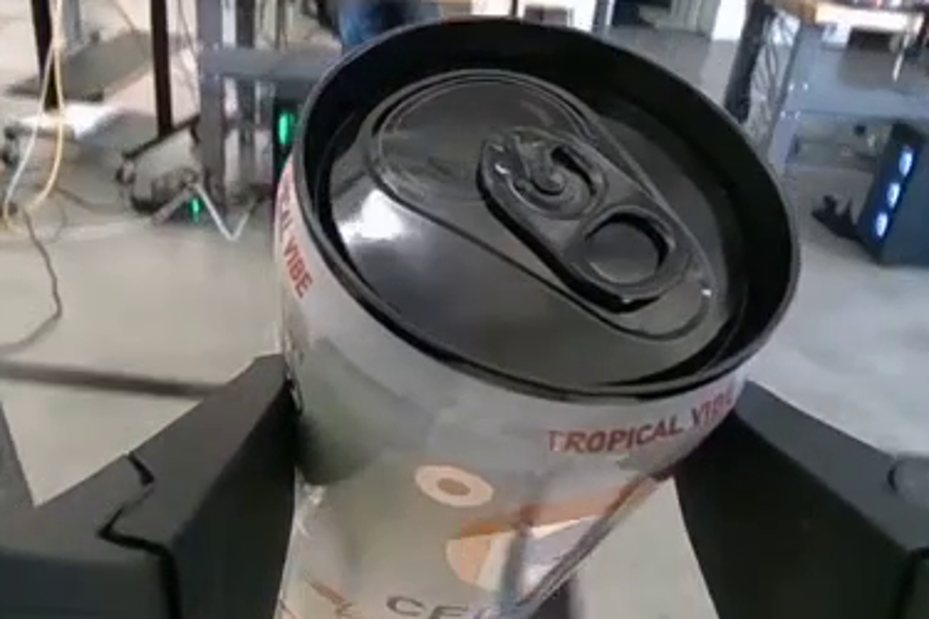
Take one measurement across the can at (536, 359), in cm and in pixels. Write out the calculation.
True size ~ 4.8 cm
Opposite edges: (288, 359), (749, 359)
Apparent size = 749 - 288 = 461 px
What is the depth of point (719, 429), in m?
0.087
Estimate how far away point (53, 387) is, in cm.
183.0
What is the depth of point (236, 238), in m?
2.528
